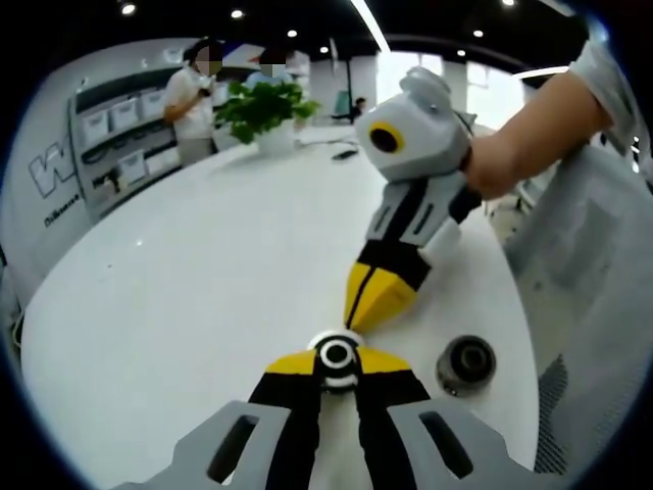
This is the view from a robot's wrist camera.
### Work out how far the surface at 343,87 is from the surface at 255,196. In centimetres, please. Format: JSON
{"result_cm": 486.6}

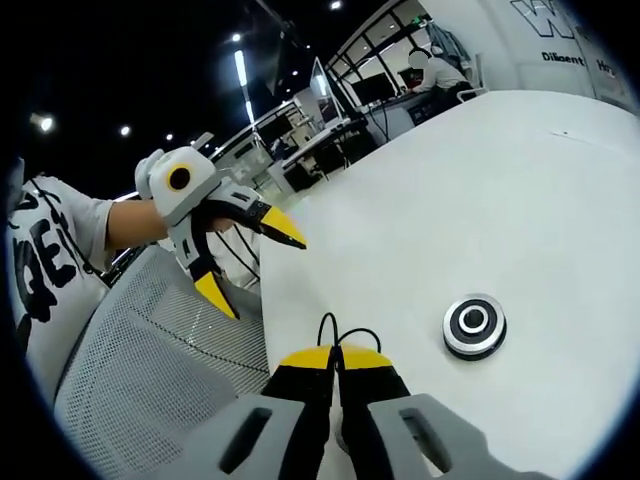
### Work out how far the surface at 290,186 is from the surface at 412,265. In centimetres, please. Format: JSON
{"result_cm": 365.3}

